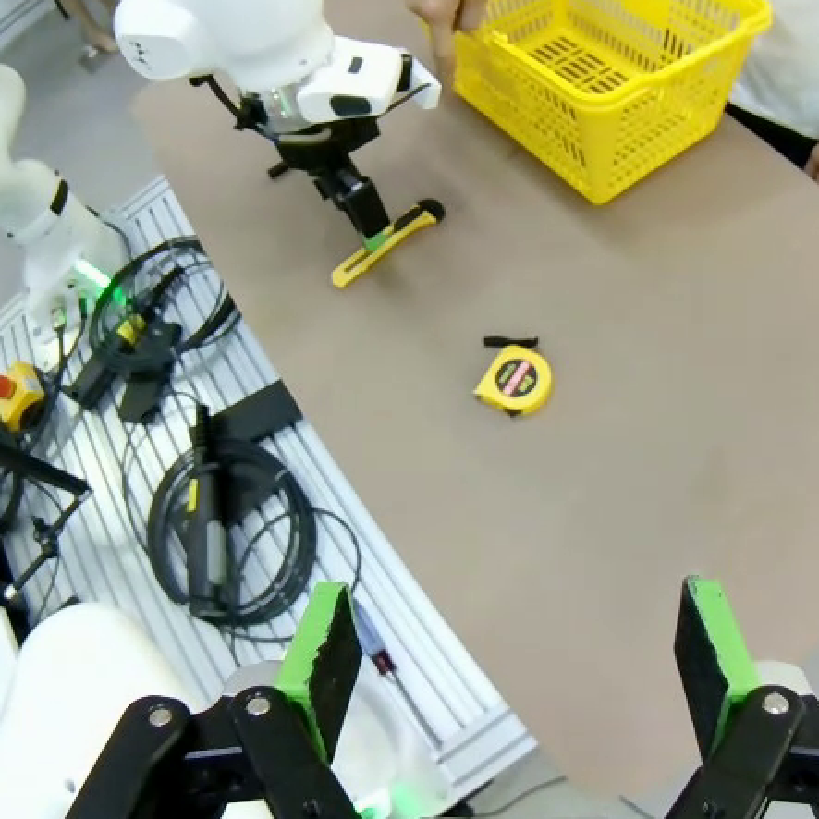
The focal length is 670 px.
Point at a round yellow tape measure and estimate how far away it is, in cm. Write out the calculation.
Position in the image: (516, 383)
Endpoints: (511, 415), (515, 341)
Span in the image = sqrt((515 - 511)^2 + (415 - 341)^2) = 74 px
Actual span: about 7.3 cm
Depth = focal length * actual span / span in the image = 670 * 7.3 / 74 = 66.1 cm
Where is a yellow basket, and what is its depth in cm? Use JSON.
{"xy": [607, 54], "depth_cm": 77.5}
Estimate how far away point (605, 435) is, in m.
0.601
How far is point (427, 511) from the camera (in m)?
0.617
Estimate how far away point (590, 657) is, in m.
0.531
